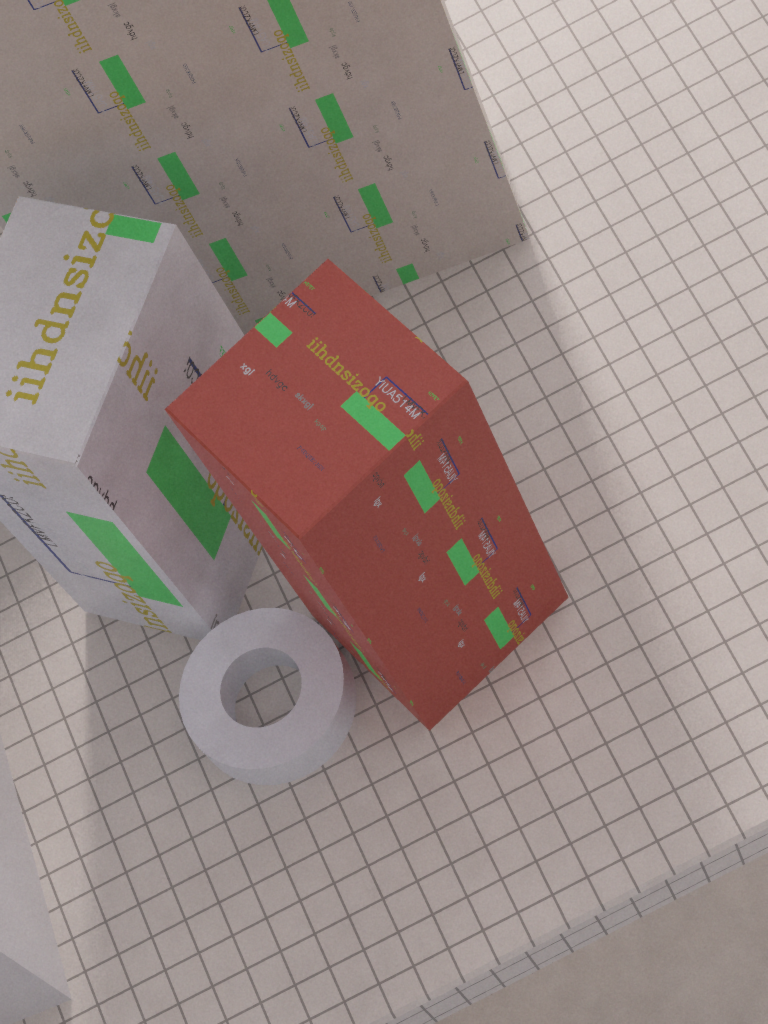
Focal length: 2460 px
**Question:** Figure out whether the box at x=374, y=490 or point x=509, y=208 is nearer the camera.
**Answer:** Measured from the camera, the closer of point x=509, y=208 and the box at x=374, y=490 is the box at x=374, y=490.

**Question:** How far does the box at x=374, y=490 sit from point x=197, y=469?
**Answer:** The actual distance between point x=197, y=469 and the box at x=374, y=490 is close to 14.0 cm.

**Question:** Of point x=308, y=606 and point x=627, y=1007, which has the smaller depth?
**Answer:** Point x=308, y=606 and point x=627, y=1007 differ in depth, and the closer of them is point x=308, y=606.

